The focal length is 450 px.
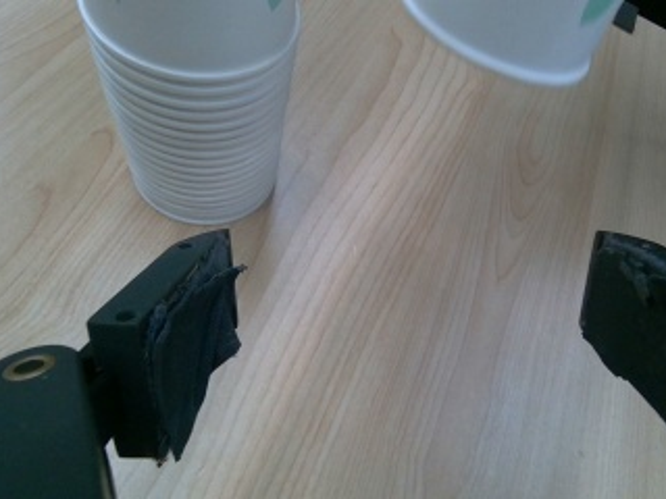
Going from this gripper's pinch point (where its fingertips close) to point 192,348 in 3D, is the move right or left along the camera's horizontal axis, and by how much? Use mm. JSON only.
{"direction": "left", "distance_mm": 41}

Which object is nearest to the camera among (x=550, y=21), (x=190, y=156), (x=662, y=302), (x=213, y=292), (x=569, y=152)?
(x=662, y=302)

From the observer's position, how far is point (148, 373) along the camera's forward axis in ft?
0.204

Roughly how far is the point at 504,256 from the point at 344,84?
148 millimetres

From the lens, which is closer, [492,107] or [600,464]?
[600,464]

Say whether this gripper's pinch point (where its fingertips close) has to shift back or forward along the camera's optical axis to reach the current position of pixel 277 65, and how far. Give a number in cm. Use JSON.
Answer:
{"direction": "forward", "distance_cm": 5.0}

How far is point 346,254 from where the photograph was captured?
0.771ft

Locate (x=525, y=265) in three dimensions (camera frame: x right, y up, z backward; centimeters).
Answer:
(11.2, -0.9, -25.4)

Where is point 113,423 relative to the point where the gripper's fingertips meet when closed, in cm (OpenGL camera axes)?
(-4.7, -2.1, 4.8)

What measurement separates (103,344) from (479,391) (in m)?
0.193

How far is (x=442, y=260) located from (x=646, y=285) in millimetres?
180

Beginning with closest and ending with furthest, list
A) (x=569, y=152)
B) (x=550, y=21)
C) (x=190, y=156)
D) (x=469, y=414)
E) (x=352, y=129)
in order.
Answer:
1. (x=550, y=21)
2. (x=190, y=156)
3. (x=469, y=414)
4. (x=352, y=129)
5. (x=569, y=152)

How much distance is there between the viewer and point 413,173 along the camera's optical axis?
268 mm

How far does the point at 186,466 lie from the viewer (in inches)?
7.06

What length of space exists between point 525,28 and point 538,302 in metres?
0.166

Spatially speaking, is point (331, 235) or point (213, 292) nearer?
point (213, 292)

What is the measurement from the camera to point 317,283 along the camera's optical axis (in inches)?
8.84

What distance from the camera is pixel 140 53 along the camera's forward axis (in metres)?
0.143

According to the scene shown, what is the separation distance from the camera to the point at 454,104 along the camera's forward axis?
0.303 meters

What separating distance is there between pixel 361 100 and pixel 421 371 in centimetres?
17.1

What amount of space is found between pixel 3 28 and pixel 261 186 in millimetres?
174

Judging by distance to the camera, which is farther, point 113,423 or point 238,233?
point 238,233

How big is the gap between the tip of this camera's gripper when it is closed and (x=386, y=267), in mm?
126

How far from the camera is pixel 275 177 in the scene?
0.246m

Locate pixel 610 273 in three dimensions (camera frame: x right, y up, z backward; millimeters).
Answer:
(48, -4, -74)

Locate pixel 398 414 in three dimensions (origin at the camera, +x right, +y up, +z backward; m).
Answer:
(0.030, -0.075, -0.203)

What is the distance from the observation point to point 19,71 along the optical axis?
0.810 ft
